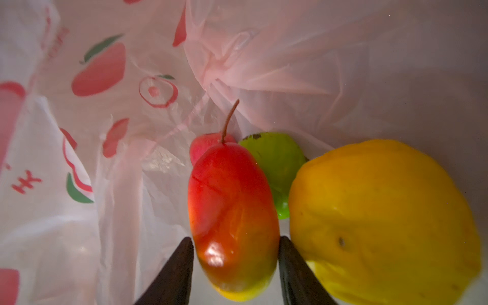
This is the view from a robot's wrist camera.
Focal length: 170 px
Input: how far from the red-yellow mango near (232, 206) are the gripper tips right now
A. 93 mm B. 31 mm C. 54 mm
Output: B. 31 mm
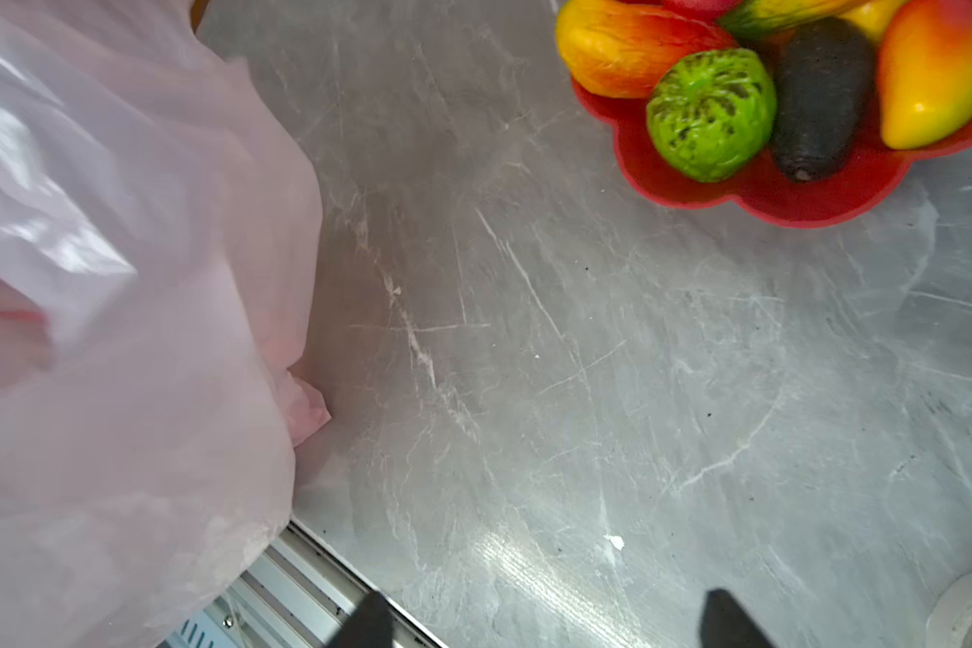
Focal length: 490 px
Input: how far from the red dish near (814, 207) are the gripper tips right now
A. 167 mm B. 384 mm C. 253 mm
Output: C. 253 mm
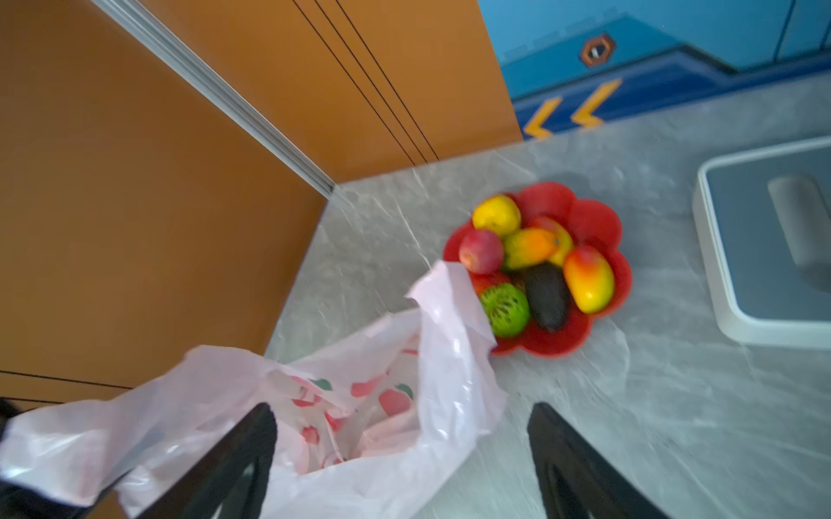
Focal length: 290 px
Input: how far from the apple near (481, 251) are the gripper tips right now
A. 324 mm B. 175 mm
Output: A. 324 mm
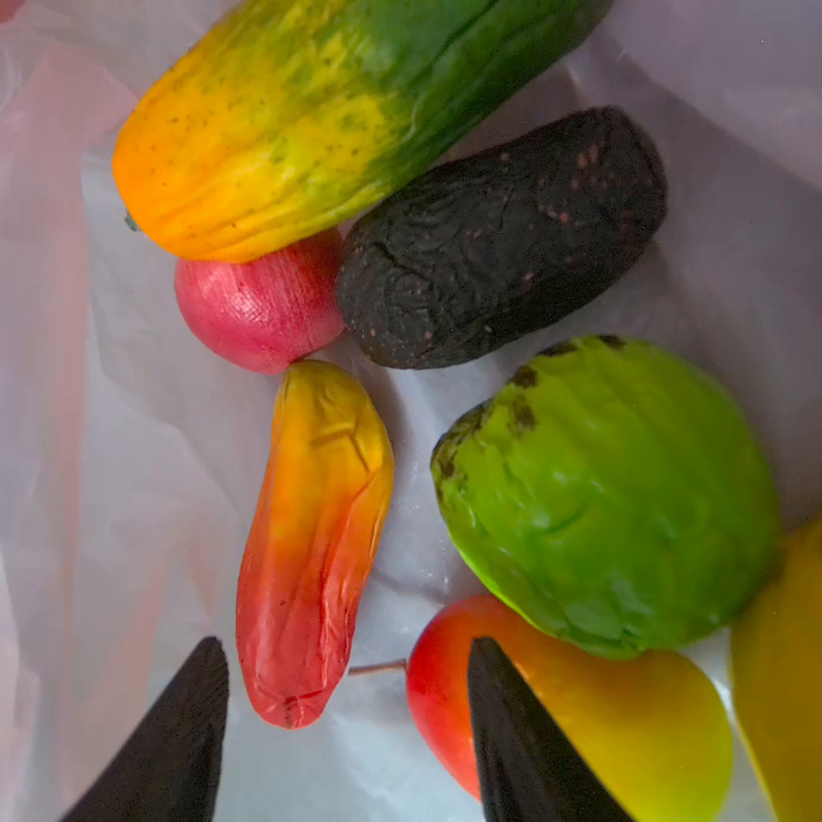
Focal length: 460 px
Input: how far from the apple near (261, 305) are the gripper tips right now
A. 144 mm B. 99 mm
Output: B. 99 mm
